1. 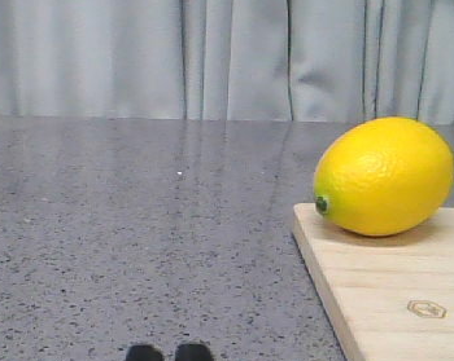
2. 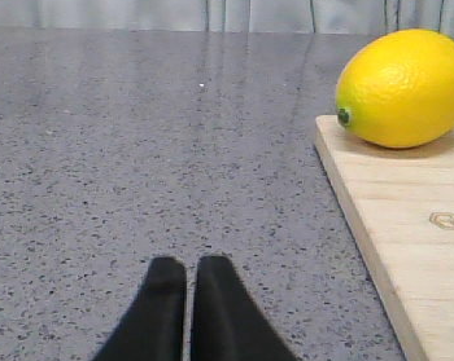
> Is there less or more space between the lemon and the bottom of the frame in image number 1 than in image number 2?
less
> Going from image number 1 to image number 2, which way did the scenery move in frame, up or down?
up
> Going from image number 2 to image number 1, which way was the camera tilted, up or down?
up
